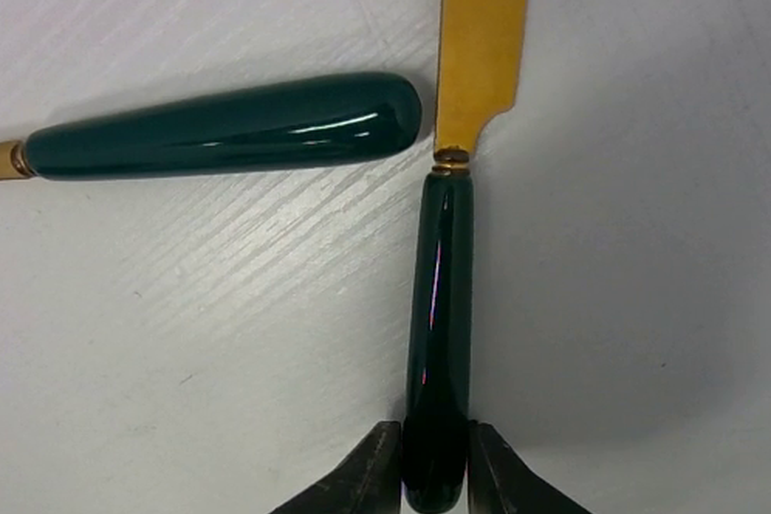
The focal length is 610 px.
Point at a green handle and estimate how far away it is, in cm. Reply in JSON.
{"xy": [339, 119], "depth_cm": 11.5}
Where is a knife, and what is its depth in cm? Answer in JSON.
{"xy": [480, 11], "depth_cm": 11.2}
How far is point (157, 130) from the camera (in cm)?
12.2
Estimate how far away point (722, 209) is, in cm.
12.4
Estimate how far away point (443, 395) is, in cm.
13.5
